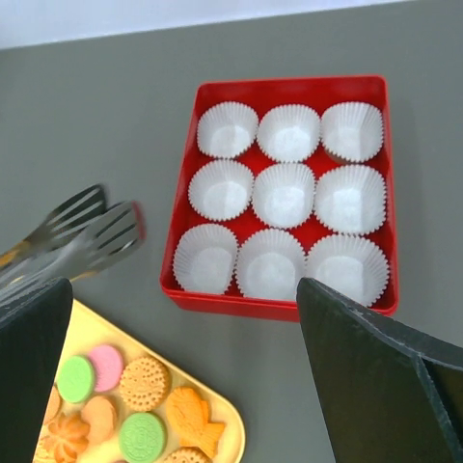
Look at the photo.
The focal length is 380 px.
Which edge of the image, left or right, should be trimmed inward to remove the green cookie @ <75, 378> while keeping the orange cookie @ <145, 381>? left
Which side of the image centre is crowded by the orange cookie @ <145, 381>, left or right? left
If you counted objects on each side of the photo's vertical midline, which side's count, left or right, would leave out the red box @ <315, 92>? left
